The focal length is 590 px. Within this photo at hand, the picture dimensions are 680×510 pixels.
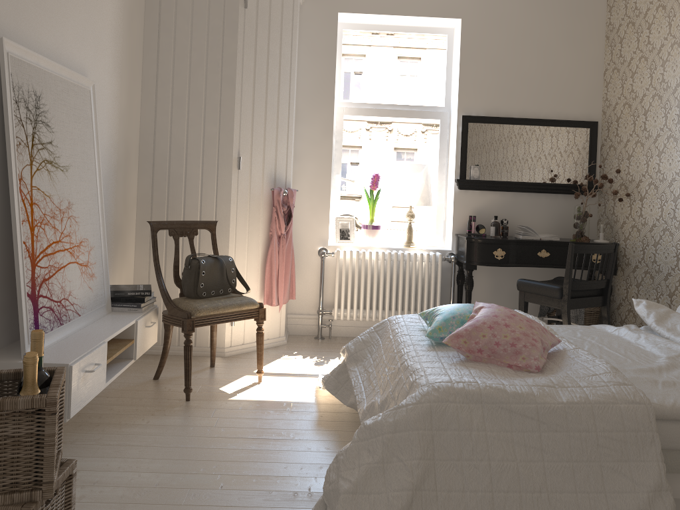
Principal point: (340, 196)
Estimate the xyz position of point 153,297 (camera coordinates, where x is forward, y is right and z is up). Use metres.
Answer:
(3.16, -1.01, -0.55)

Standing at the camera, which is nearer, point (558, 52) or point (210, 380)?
point (210, 380)

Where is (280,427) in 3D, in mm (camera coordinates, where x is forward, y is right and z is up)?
(2705, -274, -1071)

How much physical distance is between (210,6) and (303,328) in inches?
94.7

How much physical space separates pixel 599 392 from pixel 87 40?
2.72 metres

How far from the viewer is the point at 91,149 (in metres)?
2.87

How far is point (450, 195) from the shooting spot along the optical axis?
4.63m

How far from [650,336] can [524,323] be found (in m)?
0.82

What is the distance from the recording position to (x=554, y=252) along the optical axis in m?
4.15

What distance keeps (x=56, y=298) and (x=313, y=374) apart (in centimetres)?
165

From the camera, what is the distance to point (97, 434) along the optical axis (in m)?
2.55

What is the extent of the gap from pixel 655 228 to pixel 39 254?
3508 millimetres

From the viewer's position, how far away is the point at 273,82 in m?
4.05

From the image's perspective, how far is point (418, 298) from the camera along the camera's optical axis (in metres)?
4.36

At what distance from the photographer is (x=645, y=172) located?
3.89 m

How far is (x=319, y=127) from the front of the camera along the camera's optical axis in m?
4.48

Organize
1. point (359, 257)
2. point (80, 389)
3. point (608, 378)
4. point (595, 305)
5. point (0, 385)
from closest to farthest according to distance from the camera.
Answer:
point (0, 385), point (608, 378), point (80, 389), point (595, 305), point (359, 257)

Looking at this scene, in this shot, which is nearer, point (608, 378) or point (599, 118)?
point (608, 378)

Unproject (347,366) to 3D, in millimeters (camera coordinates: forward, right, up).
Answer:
(2786, 36, -812)

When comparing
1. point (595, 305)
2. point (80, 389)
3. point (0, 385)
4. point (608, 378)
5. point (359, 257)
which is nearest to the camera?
point (0, 385)

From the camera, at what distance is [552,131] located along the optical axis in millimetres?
4526

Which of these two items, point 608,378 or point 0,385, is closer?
point 0,385

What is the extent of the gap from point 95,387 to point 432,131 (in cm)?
324
